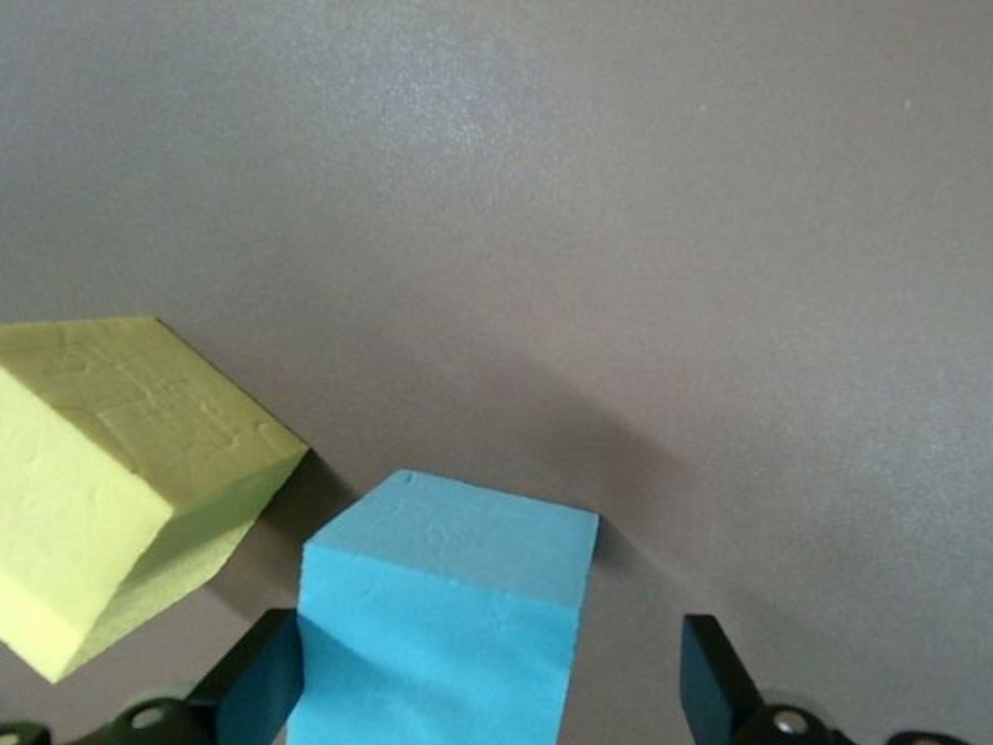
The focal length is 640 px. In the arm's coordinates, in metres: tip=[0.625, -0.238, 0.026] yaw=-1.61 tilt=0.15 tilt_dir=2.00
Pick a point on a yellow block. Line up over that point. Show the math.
Yellow block: pixel (115, 479)
Spot straight below the gripper: (494, 647)
Offset right in the image ~ -0.077 m
Offset up in the image ~ 0.051 m
Image right, in the arm's axes = (cos(yaw), sin(yaw)) = (cos(-1.61), sin(-1.61)) = (-0.039, -0.999)
Image up, in the arm's axes = (-sin(yaw), cos(yaw)) = (0.999, -0.039)
Move = offset right * image right + offset up * image up = -0.077 * (-0.039, -0.999) + 0.051 * (0.999, -0.039) = (0.054, 0.075) m
New position = tip + move = (0.625, -0.238) + (0.054, 0.075) = (0.679, -0.163) m
Length of the move = sqrt(0.054**2 + 0.075**2) = 0.092 m
Already lined up (within 0.02 m)? 0.092 >= 0.02, so no
